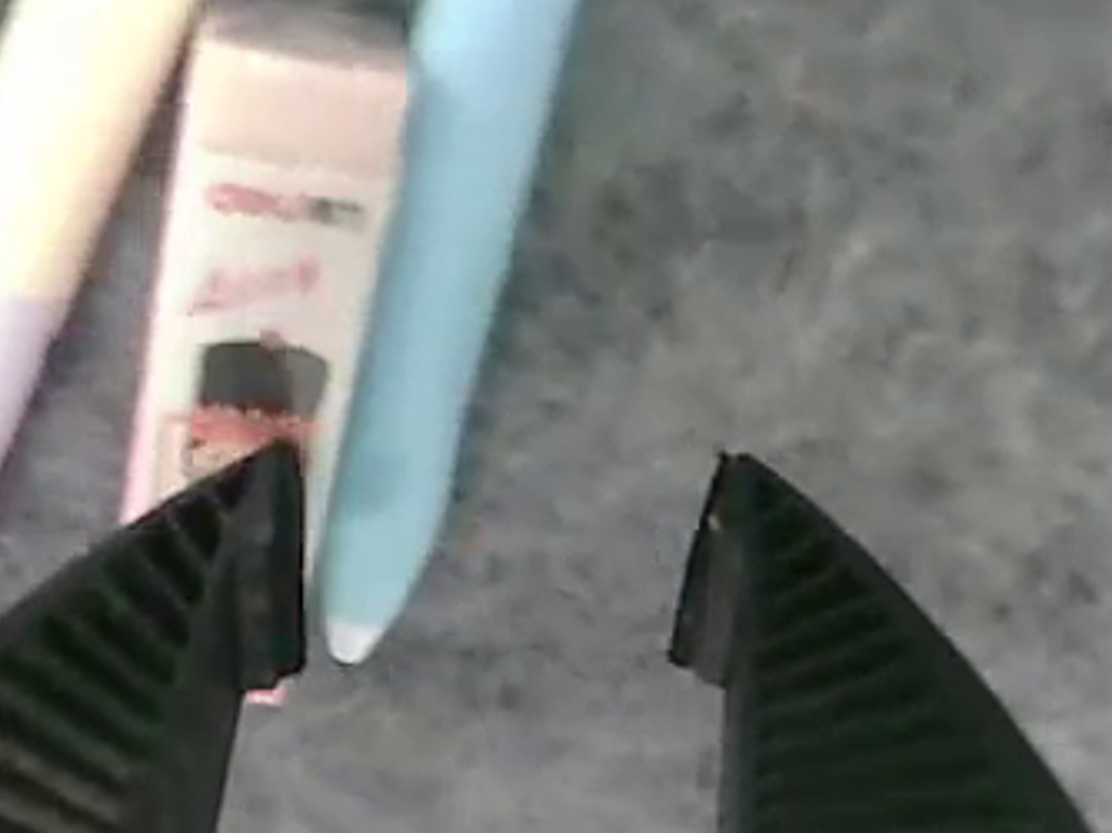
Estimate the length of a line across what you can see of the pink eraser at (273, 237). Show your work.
Physical size ≈ 3.6 cm
Edge pixels: (242, 454), (306, 9)
Size in pixels = √((306 - 242)² + (454 - 9)²) = 450 px
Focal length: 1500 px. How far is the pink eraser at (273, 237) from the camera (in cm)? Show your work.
Distance = focal length · physical size / size in pixels = 1500 · 3.6 / 450 = 12.0 cm
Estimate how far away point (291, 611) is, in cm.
12.2
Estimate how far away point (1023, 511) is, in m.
0.139
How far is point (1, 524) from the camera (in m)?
0.142
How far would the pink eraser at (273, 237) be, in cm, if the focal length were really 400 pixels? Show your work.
Distance = focal length · physical size / size in pixels = 400 · 3.6 / 450 = 3.2 cm
